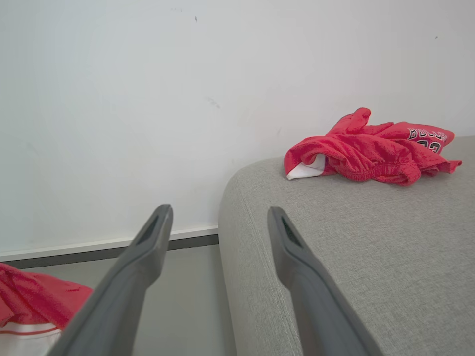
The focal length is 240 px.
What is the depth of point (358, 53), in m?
0.523
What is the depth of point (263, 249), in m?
0.300
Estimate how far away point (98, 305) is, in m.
0.061
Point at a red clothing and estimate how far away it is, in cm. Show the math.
Position in the image: (387, 152)
Edges: (300, 142), (441, 149)
Size in pixels = √((441 − 300)² + (149 − 142)²) = 141 px
Actual size ≈ 19.2 cm
Depth = focal length × actual size ÷ size in pixels = 240 × 19.2 ÷ 141 = 32.7 cm
